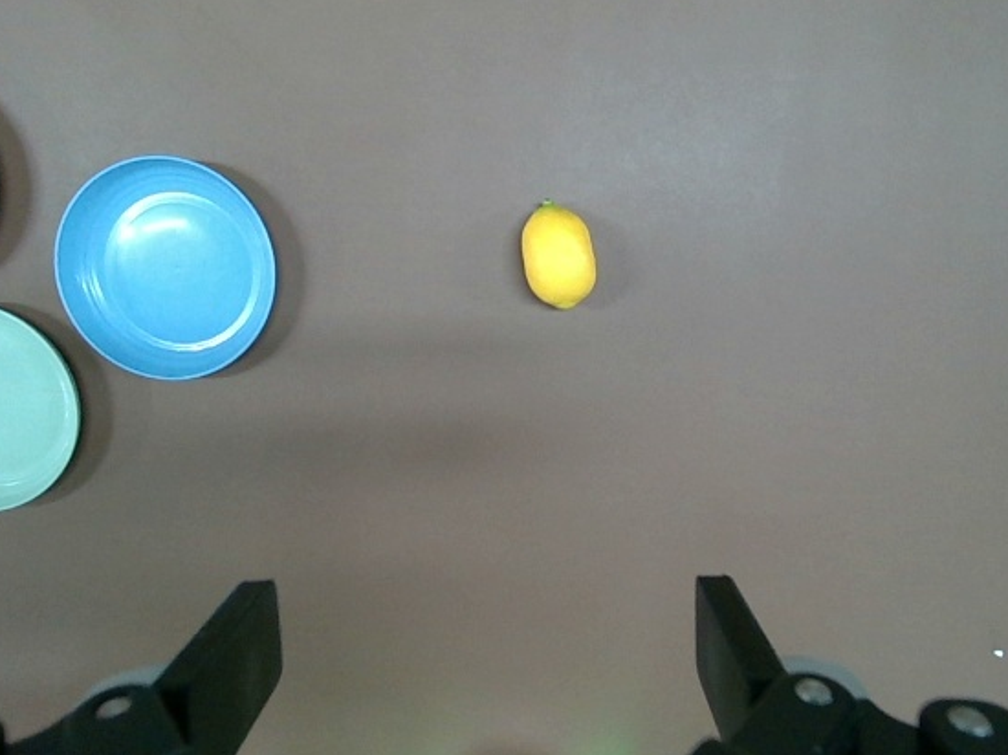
<question>wondering how long the yellow lemon is
Give it in centimeters. Round it. Say it as you would aloud.</question>
<answer>Eight centimetres.</answer>
<question>teleop here, will the yellow lemon fit between the pads at 8.2 centimetres open? Write 1 for yes and 0 for no.</question>
<answer>1</answer>
<question>Before I do anything, I need to know how wide the blue plate at (x=162, y=248) is. Give it in centimeters. Round it. Say it as you would aloud.</question>
<answer>Twenty centimetres.</answer>
<question>What is the distance between the yellow lemon at (x=558, y=244) and the mint-green plate at (x=11, y=400), measured point to point, in centimeters? Round it. Say it as you would aloud.</question>
<answer>Fifty-three centimetres.</answer>
